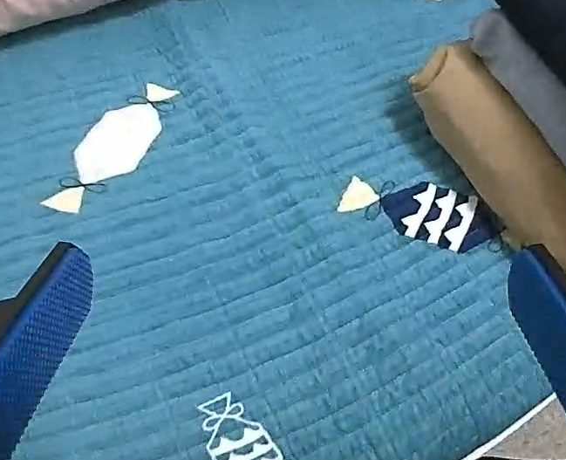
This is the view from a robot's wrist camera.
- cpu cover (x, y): Not found.
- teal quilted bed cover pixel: 161,202
